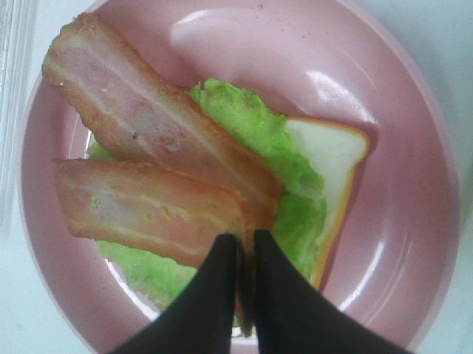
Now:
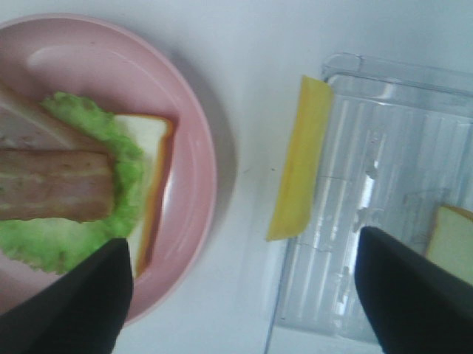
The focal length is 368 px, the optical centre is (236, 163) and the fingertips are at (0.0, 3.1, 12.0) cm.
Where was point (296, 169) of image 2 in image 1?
out of view
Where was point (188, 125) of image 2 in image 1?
[394, 144]
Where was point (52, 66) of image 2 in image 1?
[204, 40]
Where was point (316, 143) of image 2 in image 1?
out of view
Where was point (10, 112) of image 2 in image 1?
[150, 102]
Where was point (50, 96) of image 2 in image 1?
[200, 85]
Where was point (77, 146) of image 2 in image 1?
[232, 160]
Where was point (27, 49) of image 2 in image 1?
[173, 13]
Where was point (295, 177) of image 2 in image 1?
out of view
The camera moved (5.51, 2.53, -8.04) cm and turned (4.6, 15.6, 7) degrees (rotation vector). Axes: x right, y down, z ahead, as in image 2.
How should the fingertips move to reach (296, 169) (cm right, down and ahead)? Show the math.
Match in image 1: out of view, so can't triangulate
Depth: about 18.9 cm
Right of the camera = (x - centre x) * depth / focal length = (296 - 236) * 18.9 / 368 = 3.1 cm
Down from the camera = (y - centre y) * depth / focal length = (169 - 163) * 18.9 / 368 = 0.3 cm
From the fingertips = (right, down, depth) - fingertips = (3.1, 0.3, 18.9) - (0.0, 3.1, 12.0) = (3.1, -2.8, 6.9) cm
Between the fingers? no
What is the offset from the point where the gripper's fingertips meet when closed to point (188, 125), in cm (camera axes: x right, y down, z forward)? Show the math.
Match in image 1: (394, 144)
Lens distortion: small
With the camera's turn undone = (394, 144) rotated by (-4.6, -15.6, -7) degrees = (284, 162)
Shift in x = 284 - 188 = 96 px
Pixels from centre = 284 - 236 = 48 px
Depth = (focal length * move right - pixels from centre * move ahead) / shift = (368 * 5.51 - 48 * (-8.04)) / 96 = (2027.68 - (-385.92)) / 96 = 2413.6 / 96 = 25.1 cm
Right of the camera = (x - centre x) * depth / focal length = (188 - 236) * 25.1 / 368 = -3.3 cm
Down from the camera = (y - centre y) * depth / focal length = (125 - 163) * 25.1 / 368 = -2.6 cm
From the fingertips = (right, down, depth) - fingertips = (-3.3, -2.6, 25.1) - (0.0, 3.1, 12.0) = (-3.3, -5.7, 13.1) cm
Between the fingers? no
